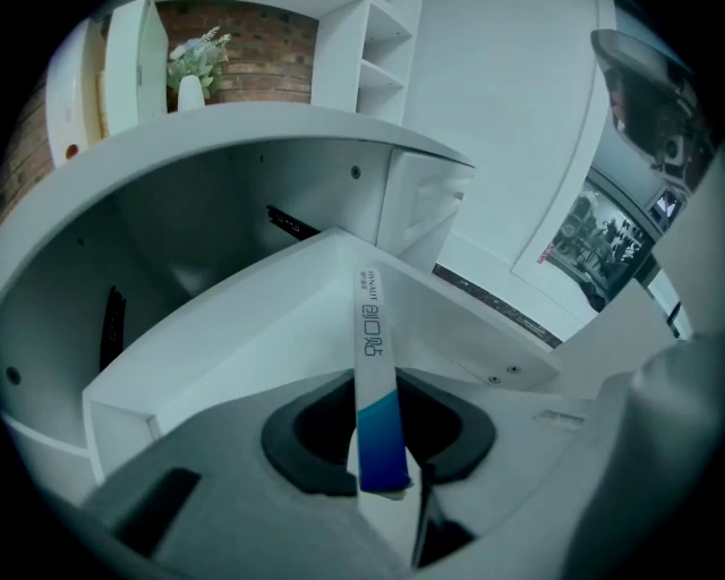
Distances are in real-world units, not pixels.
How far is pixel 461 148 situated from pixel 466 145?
29 millimetres

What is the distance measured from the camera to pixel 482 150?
0.592 m

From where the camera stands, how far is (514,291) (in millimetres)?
842

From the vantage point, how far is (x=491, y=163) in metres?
0.605

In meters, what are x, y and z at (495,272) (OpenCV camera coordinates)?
(0.759, -0.096, 0.862)

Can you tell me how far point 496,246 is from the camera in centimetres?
81.3

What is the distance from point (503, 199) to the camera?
2.182ft

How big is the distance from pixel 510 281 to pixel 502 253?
0.181 meters

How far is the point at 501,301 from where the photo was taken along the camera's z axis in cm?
88.5

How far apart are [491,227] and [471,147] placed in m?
0.423

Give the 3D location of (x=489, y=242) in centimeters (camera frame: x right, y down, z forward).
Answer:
(69.9, -25.9, 82.7)

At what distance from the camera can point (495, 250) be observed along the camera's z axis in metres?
0.830

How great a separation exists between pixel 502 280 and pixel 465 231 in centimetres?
37.1

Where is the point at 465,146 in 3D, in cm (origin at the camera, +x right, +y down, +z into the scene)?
(48.7, -70.2, 62.7)

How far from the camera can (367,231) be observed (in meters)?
0.225

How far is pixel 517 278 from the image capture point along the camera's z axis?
815mm
